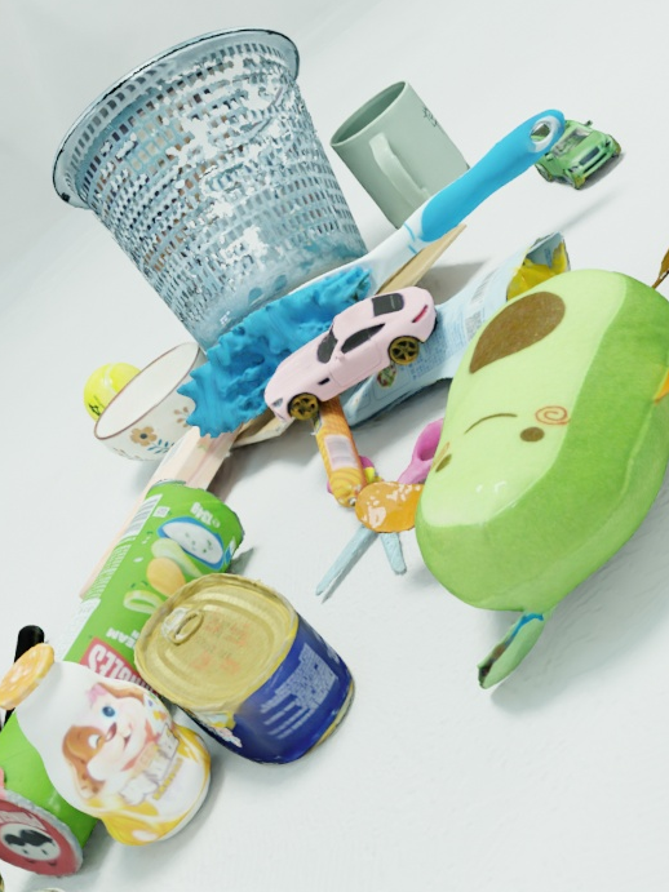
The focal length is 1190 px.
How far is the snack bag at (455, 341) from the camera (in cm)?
75.2
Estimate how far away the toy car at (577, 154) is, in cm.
86.2
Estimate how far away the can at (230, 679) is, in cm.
60.0
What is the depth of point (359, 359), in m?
0.710
